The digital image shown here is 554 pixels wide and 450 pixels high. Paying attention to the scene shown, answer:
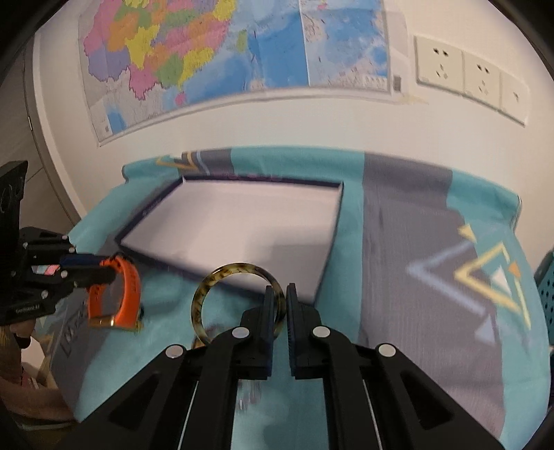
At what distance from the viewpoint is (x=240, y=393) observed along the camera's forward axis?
0.435ft

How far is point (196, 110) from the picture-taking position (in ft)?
1.192

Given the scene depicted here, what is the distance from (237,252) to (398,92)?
1.120ft

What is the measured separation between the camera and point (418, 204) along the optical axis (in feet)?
0.882

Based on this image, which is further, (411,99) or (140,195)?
(140,195)

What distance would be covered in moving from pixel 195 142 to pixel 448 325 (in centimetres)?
53.8

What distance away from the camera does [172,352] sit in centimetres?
6.2

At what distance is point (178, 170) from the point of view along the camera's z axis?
465mm

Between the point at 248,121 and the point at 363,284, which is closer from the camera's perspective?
the point at 363,284

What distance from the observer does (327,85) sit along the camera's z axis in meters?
0.269

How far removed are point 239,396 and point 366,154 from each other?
373 millimetres

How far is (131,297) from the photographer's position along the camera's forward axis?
12.0cm

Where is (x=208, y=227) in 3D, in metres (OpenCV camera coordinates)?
(-0.097, -0.017, 0.284)

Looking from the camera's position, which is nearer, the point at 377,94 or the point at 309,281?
the point at 309,281

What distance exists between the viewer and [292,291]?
11.0cm

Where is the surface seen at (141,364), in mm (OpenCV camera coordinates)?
(-134, 122, 148)

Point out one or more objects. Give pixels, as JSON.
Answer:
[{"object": "tortoiseshell bangle", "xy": [208, 287]}, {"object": "dark blue tray", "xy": [332, 242]}, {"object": "map", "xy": [208, 51]}]

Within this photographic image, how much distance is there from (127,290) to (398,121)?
406 mm
